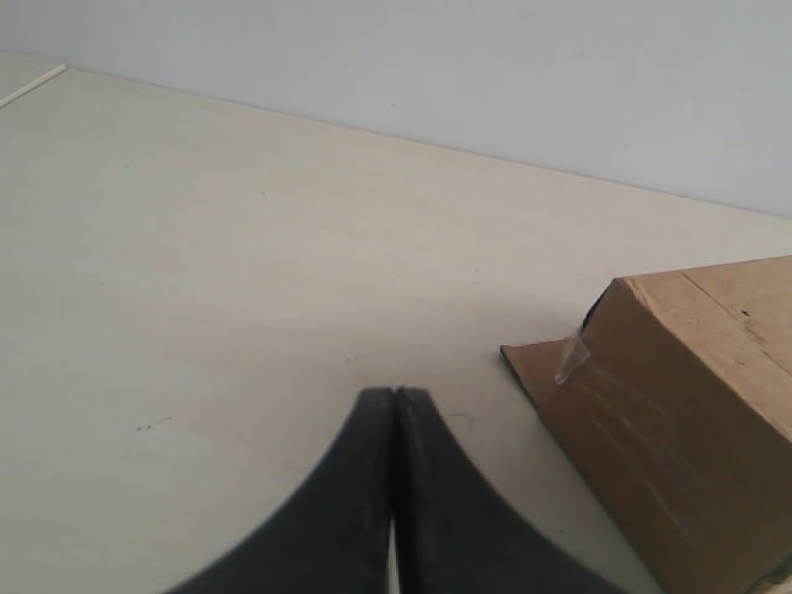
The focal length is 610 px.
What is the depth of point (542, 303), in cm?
47.2
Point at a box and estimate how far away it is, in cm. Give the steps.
Location: (666, 399)
Edges: (647, 275), (647, 563)
Size in the image = 563 − 275 = 288 px
True size ≈ 14.2 cm
Depth = focal length × true size ÷ size in the image = 610 × 14.2 ÷ 288 = 30.1 cm
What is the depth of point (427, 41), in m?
0.620
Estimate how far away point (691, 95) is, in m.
0.627
